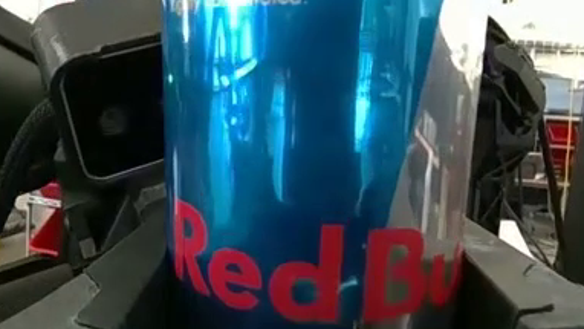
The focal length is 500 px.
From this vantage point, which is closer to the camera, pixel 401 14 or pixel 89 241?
pixel 401 14

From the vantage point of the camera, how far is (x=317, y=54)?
0.223ft

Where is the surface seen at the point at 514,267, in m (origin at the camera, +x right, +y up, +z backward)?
(0.034, -0.016, -0.081)

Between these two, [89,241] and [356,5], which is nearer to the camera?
[356,5]

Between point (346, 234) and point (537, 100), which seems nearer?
point (346, 234)

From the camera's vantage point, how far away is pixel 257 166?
0.072m

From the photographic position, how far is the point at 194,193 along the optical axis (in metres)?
0.077

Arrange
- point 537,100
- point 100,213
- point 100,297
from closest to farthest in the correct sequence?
point 100,297
point 100,213
point 537,100

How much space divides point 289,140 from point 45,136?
0.502 ft

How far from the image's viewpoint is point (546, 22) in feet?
13.823

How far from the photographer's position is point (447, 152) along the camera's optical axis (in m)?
0.076

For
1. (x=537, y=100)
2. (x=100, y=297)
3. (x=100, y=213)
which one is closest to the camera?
(x=100, y=297)

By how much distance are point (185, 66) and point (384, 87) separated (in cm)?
3.0

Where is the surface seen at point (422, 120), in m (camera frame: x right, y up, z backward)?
(0.018, 0.006, -0.073)

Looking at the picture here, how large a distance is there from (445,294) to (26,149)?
0.169m

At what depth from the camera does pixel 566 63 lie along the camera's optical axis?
13.927ft

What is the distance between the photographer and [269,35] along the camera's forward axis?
6.8 centimetres

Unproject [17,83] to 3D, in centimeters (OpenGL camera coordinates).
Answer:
(-11.2, 3.3, -18.8)

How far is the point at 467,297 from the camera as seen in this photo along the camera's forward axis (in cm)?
7.8

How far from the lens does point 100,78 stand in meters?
0.138

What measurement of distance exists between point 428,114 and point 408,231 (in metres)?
0.017

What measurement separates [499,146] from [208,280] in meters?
0.352
